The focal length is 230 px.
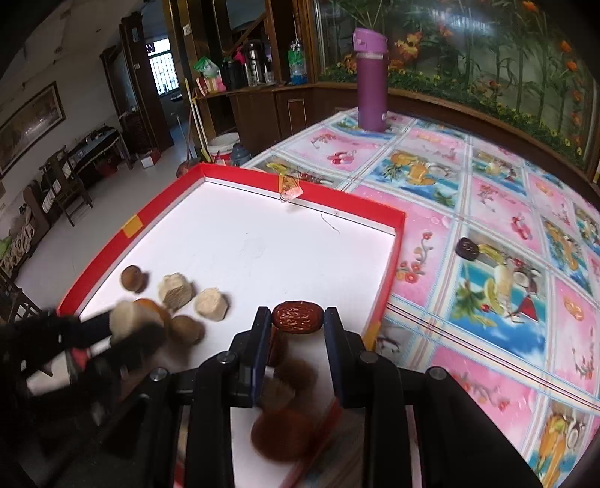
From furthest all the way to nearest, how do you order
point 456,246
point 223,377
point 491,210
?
point 491,210 → point 456,246 → point 223,377

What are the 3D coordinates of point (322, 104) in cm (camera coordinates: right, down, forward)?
(15.2, -90.4, 118.2)

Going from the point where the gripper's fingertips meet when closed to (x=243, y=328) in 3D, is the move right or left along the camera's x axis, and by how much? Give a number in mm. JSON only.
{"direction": "left", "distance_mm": 40}

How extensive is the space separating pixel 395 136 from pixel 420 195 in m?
0.214

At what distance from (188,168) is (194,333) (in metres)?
2.226

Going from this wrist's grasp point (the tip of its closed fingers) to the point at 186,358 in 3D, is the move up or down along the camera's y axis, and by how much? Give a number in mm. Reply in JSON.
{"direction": "down", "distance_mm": 39}

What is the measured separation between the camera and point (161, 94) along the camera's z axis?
10.975 ft

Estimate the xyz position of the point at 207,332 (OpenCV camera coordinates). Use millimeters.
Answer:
(-66, 58, 154)

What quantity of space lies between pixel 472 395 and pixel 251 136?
1.730m

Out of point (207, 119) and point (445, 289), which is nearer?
point (445, 289)

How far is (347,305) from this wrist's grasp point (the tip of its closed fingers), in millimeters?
50

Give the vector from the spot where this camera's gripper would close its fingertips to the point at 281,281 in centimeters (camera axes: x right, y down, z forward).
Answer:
(-1.4, -1.5, 5.2)

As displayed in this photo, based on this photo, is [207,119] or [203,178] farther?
[207,119]

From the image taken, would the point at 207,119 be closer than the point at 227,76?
No

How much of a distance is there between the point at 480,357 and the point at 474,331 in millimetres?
23

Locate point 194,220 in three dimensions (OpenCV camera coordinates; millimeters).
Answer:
(-114, -37, 238)

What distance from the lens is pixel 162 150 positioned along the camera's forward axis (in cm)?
287.0

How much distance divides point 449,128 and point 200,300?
60.5cm

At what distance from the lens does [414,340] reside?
0.142 m

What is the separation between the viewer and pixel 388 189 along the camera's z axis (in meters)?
0.261

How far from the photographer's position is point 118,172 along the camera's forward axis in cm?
273.3

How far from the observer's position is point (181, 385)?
0.065 m

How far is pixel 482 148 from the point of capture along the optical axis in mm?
339

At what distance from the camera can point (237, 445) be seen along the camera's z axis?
0.330 feet

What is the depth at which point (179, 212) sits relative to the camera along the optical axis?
0.822ft

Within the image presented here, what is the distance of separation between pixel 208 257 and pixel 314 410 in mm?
156

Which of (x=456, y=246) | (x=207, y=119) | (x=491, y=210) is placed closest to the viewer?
(x=456, y=246)
